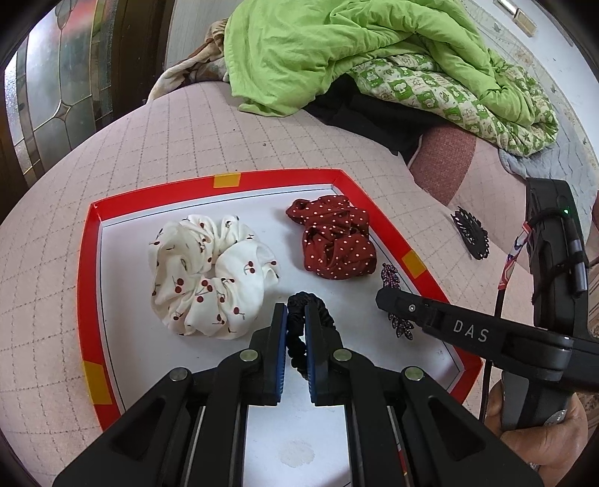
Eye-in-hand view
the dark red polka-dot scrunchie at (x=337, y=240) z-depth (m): 0.171
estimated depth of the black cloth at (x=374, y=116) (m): 0.387
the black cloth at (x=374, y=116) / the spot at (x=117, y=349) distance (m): 0.513
